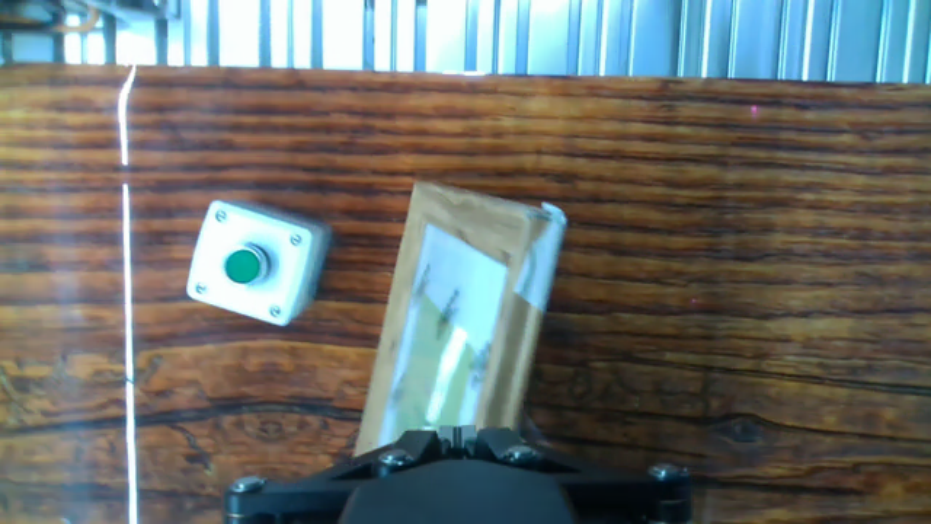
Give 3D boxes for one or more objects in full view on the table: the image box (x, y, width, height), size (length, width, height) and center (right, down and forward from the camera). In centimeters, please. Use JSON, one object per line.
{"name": "white push button box", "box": [186, 201, 144, 125], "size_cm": [7.9, 7.4, 8.6], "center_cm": [-14.3, -0.4, 47.8]}

